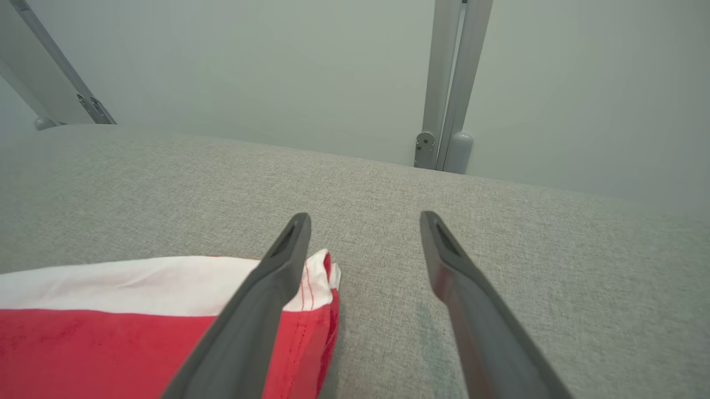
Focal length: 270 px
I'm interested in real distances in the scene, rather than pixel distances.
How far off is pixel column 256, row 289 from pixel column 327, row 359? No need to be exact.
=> Approx. 90 millimeters.
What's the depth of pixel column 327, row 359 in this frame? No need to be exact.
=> Approx. 138 millimeters.
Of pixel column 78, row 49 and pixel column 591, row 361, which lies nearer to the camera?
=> Pixel column 591, row 361.
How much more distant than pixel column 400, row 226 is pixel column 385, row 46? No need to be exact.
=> Approx. 228 millimeters.
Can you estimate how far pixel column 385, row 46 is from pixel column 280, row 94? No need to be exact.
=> Approx. 243 millimeters.
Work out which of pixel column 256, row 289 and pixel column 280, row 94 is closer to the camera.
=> Pixel column 256, row 289.
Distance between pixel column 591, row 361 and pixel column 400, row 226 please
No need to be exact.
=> Approx. 130 millimeters.
